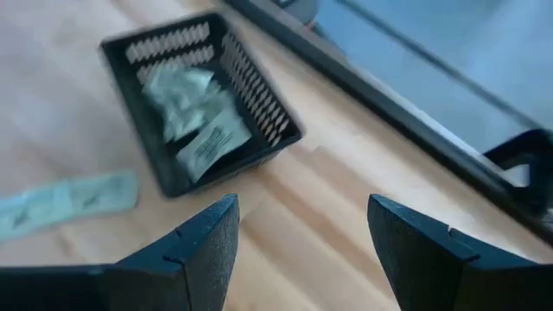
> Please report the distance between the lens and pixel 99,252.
0.215 meters, roughly.
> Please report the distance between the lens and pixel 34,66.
0.278 meters, roughly.
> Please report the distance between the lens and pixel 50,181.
0.232 meters, roughly.
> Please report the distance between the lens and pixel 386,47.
1.657 meters, roughly.
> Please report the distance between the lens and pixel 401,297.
0.084 meters, roughly.
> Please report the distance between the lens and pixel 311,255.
0.233 meters, roughly.
